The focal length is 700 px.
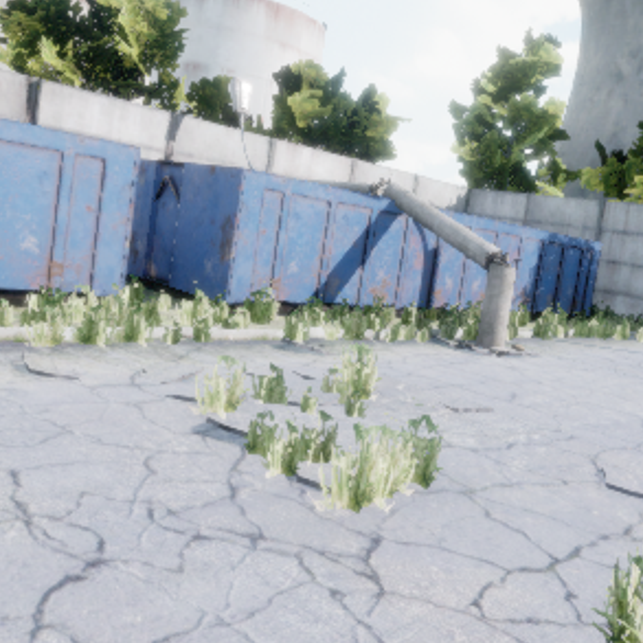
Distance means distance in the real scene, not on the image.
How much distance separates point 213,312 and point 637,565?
8085 mm

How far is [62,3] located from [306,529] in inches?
742

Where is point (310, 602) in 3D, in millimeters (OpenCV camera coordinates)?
(-25, 1259, 3254)

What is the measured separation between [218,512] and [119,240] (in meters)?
6.80

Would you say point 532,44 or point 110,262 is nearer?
point 110,262

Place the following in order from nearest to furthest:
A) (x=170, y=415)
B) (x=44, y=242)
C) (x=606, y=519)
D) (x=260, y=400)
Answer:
(x=606, y=519), (x=170, y=415), (x=260, y=400), (x=44, y=242)

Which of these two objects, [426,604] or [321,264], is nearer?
[426,604]

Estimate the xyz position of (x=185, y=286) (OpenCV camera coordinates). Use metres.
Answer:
(-2.16, -0.61, 12.21)

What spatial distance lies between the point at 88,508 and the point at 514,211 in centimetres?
2204

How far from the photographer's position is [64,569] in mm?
3377

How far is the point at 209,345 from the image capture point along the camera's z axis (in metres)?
8.86

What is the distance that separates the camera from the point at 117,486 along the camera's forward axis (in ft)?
14.3

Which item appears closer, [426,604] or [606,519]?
[426,604]

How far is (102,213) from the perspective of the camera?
996 cm

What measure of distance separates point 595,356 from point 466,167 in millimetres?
15897

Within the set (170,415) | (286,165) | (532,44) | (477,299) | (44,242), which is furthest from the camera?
(532,44)

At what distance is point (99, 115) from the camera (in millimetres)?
16577

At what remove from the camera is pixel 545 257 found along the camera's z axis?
16.9 meters

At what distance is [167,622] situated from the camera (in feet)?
9.93

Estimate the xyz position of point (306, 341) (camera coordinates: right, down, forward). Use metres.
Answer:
(-0.15, 0.26, 9.94)

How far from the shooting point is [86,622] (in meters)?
2.99

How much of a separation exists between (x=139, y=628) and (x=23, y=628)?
1.36ft

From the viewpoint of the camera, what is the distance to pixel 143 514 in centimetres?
401
